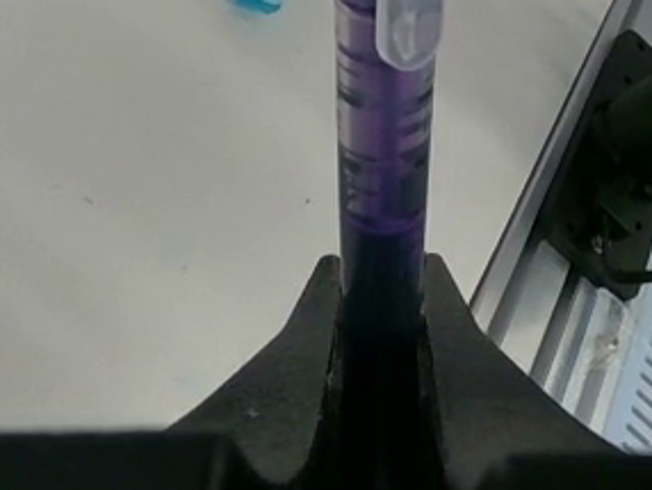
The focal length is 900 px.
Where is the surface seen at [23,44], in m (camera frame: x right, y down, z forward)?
(-0.119, -0.079, 0.355)

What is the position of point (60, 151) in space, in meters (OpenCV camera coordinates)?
(-0.101, -0.036, 0.347)

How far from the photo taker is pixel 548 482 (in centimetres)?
4.1

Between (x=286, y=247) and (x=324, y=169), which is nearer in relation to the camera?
(x=286, y=247)

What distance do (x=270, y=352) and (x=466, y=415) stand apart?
29 millimetres

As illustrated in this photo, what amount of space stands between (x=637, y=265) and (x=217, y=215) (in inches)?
9.53

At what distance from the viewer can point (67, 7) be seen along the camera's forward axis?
0.37 meters

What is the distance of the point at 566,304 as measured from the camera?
458 mm

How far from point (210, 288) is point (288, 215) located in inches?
2.05

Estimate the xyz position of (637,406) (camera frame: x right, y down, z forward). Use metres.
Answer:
(0.159, 0.082, 0.455)

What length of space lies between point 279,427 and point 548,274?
1.284 feet

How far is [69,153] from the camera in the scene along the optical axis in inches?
13.71

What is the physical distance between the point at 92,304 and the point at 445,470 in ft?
0.90

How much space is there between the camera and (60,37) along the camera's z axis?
0.36 m

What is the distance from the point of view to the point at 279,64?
419mm

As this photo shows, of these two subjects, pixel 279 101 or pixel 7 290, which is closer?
pixel 7 290

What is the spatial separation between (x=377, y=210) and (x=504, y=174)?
389 mm

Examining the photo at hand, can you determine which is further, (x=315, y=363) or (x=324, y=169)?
(x=324, y=169)

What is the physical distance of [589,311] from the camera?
462mm

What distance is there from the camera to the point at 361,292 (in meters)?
0.10

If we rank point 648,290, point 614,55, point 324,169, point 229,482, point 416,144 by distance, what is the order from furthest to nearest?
point 614,55 > point 648,290 > point 324,169 > point 416,144 > point 229,482

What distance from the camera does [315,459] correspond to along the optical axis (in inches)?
3.19

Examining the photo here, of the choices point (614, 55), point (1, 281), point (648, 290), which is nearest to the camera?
point (1, 281)
